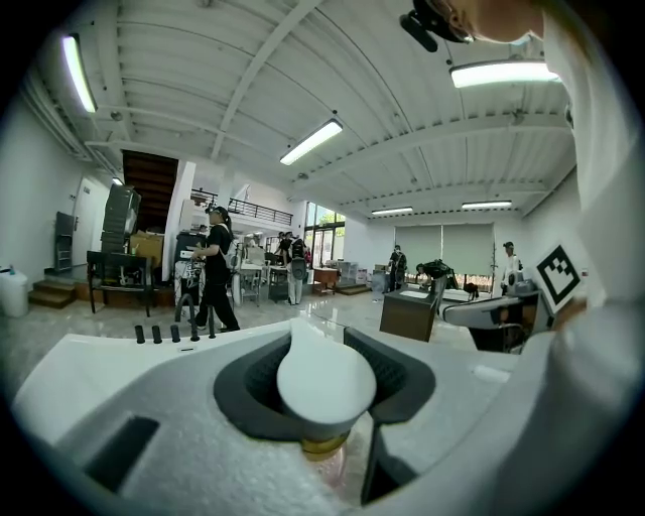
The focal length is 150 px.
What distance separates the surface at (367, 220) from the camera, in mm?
about 5695 mm
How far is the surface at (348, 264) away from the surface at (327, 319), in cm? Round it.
about 376 cm
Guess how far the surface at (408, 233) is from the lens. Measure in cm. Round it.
about 490 cm
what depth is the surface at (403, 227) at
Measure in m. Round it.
about 5.02 m
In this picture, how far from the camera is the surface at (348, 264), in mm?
about 6133 mm
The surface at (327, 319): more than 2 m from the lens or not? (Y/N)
Y
